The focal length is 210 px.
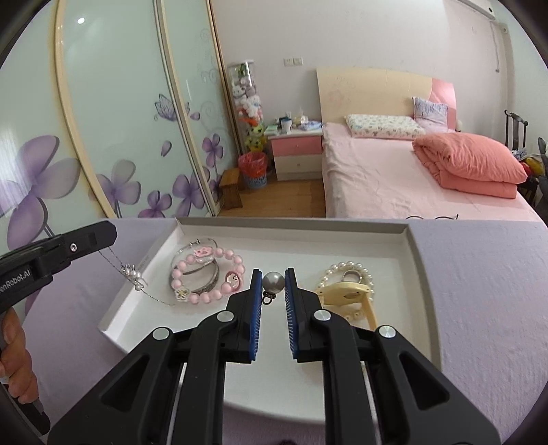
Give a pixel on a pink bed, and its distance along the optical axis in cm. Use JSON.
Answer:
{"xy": [394, 178], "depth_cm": 93.7}

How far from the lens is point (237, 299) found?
3.45 inches

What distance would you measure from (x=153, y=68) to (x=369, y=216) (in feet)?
4.62

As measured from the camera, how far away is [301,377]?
140 mm

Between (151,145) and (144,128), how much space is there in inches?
4.45

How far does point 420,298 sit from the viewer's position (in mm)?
157

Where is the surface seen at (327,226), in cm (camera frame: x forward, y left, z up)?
(25.2, -6.6, -0.5)

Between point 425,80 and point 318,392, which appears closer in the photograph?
point 318,392

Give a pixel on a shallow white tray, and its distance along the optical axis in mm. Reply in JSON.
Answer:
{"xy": [416, 259], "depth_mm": 183}

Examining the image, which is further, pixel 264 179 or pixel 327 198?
pixel 264 179

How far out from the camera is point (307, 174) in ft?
6.17

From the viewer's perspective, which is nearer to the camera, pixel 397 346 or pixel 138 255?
pixel 397 346

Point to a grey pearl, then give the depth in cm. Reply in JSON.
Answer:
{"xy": [273, 281], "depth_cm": 11.8}

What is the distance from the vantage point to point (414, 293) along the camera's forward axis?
0.558 ft

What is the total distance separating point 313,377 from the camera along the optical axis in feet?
0.45

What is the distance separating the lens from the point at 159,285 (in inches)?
9.40

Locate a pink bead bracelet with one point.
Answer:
(219, 255)

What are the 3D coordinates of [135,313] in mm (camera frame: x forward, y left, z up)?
(206, 174, -115)

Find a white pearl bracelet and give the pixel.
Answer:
(336, 266)

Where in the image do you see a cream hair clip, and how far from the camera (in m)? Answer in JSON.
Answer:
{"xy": [346, 294], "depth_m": 0.168}

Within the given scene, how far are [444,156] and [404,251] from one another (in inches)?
38.27

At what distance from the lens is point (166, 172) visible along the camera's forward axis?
113.8 cm

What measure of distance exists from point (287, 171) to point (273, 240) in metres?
1.70
